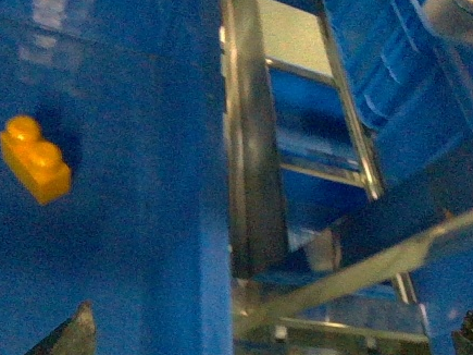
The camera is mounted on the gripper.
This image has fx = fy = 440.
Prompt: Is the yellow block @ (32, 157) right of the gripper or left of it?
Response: left

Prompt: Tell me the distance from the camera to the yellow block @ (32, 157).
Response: 36.2 centimeters

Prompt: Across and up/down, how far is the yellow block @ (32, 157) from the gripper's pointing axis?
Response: left by 17.3 centimeters, down by 5.9 centimeters

